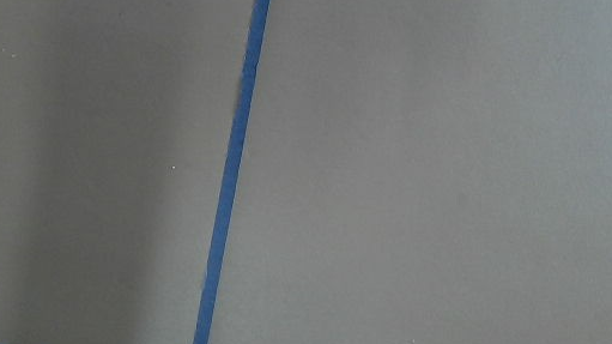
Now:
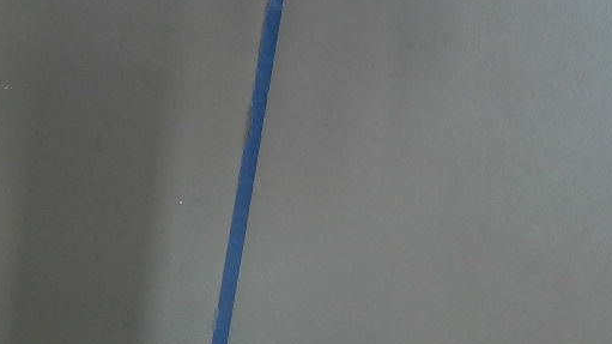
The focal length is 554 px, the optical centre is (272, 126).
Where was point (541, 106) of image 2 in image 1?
[520, 82]
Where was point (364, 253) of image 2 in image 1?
[347, 220]
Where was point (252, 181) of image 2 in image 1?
[241, 149]
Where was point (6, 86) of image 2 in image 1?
[13, 55]
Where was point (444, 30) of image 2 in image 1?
[427, 8]
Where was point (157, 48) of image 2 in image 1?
[154, 21]
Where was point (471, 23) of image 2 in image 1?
[453, 1]
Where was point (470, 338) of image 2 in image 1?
[447, 305]
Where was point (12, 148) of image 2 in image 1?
[18, 112]
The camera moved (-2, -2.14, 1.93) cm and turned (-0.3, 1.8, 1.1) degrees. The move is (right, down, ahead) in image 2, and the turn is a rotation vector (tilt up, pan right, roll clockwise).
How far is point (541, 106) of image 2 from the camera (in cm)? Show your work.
Same point in image 1: (520, 82)
Lens distortion: small
Without the rotation = (520, 82) rotated by (0.3, -1.8, -1.1) degrees = (499, 75)
Parallax in x = 499 - 541 = -42 px
Pixels from centre = 499 - 272 = 227 px
Depth = (focal length * move right - pixels from centre * move ahead) / parallax = (554 * (-2) - 227 * 1.93) / (-42) = (-1108 - 438.11) / (-42) = -1546.11 / (-42) = 36.8 cm
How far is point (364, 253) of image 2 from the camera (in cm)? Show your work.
Same point in image 1: (347, 220)
Lens distortion: small
Without the rotation = (347, 220) rotated by (0.3, -1.8, -1.1) degrees = (331, 215)
Parallax in y = 215 - 253 = -38 px
Pixels from centre = 215 - 126 = 89 px
Depth = (focal length * move down - pixels from centre * move ahead) / parallax = (554 * (-2.14) - 89 * 1.93) / (-38) = (-1185.56 - 171.77) / (-38) = -1357.33 / (-38) = 35.7 cm
